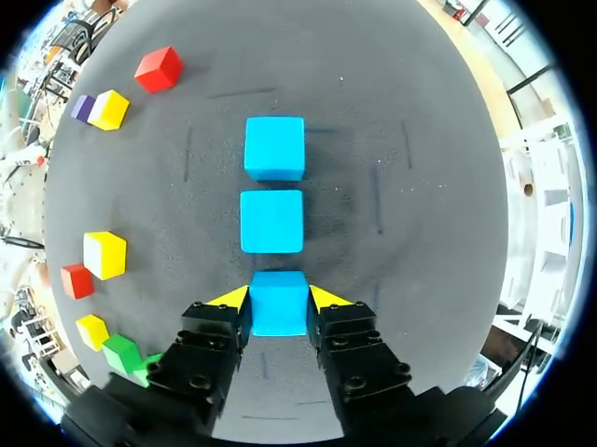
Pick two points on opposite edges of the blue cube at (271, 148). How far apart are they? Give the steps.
Physical size ≈ 3.0 cm
Edge pixels: (245, 148), (304, 148)
Size in the image = 304 - 245 = 59 px
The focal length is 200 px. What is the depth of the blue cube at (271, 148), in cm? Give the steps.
Distance = focal length * physical size / size in the image = 200 * 3.0 / 59 = 10.2 cm
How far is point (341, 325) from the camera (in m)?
0.063
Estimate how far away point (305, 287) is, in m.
0.092
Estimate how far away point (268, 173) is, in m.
0.105
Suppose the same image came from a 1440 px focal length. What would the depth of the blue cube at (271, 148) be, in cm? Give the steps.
Distance = focal length * physical size / size in the image = 1440 * 3.0 / 59 = 73.2 cm
